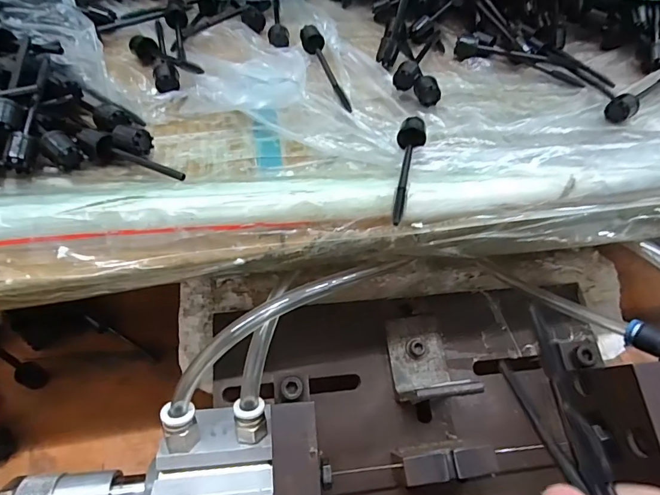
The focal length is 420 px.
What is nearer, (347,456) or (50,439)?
(347,456)

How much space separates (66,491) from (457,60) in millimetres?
351

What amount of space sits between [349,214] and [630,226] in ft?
0.504

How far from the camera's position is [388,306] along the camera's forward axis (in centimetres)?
27.8

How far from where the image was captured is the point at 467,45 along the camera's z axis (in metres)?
0.307

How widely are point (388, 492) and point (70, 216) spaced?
0.218m

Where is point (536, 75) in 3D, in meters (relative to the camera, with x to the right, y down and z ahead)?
(0.149, -0.124, 0.305)

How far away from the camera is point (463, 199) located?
205 millimetres

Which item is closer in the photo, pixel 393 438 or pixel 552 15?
pixel 393 438

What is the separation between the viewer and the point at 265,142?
0.791 ft

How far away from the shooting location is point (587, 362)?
0.819 feet

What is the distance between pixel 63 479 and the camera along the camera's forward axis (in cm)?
20.0

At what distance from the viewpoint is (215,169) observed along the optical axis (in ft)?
0.744

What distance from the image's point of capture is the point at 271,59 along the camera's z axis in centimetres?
28.7

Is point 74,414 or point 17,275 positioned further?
point 74,414

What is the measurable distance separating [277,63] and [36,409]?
0.281 metres

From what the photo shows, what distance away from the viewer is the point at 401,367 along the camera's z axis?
0.848 ft

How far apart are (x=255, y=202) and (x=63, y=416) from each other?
216mm

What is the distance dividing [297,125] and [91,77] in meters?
0.119

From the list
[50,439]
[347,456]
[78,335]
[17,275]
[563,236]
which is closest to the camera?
[17,275]

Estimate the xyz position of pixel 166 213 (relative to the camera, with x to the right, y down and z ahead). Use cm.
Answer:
(-7.2, -1.5, 18.7)

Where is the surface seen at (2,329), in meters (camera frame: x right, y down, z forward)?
(-0.239, 0.060, 0.307)

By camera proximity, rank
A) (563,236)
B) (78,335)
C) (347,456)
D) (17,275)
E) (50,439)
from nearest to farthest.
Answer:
(17,275), (563,236), (347,456), (50,439), (78,335)
